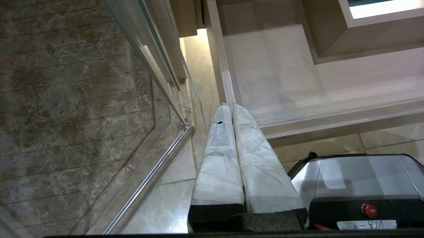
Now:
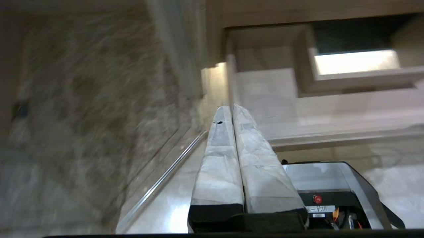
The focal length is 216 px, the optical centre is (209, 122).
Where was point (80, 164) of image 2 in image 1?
[23, 185]
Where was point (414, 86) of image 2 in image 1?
out of view
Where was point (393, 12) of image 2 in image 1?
out of view
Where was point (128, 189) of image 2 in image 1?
[91, 211]
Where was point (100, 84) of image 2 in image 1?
[50, 76]
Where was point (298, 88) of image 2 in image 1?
[313, 50]
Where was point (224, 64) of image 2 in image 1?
[205, 31]
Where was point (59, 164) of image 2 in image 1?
out of view
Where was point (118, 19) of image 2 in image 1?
out of view
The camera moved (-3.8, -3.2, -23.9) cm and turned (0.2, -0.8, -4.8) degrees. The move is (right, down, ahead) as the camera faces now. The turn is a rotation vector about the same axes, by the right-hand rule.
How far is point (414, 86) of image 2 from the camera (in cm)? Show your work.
In image 1: out of view, so can't triangulate
Estimated depth: about 77.6 cm
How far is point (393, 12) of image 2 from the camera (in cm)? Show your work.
In image 1: out of view, so can't triangulate
Estimated depth: about 62.9 cm
